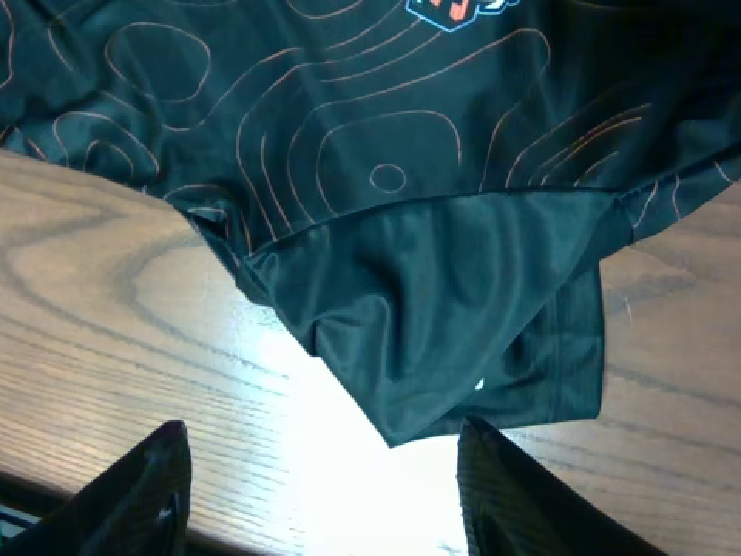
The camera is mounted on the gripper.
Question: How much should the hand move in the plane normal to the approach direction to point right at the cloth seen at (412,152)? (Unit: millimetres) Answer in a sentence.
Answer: Relative to where the gripper currently aims, the cloth seen at (412,152) lies 40 mm to the right and 29 mm up.

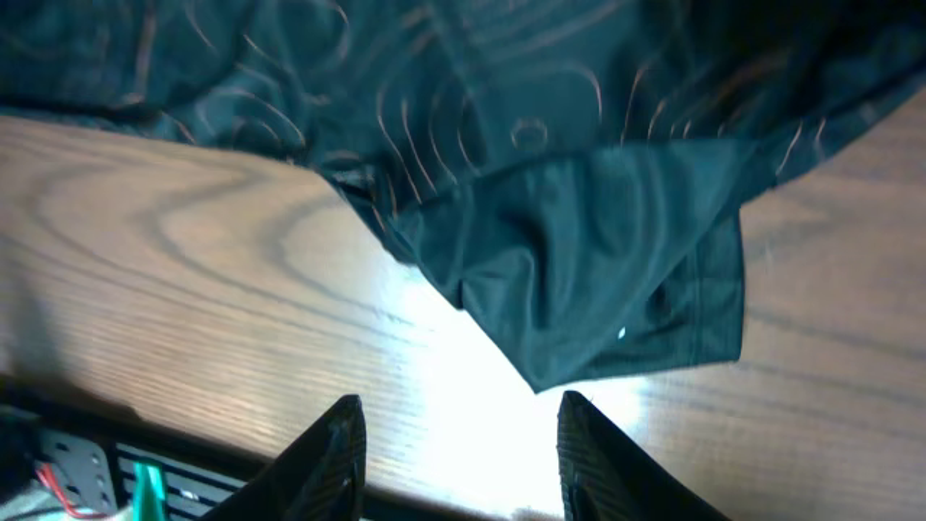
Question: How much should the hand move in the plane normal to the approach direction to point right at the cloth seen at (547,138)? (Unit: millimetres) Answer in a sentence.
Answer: Relative to where the gripper currently aims, the cloth seen at (547,138) lies 39 mm to the right and 33 mm up.

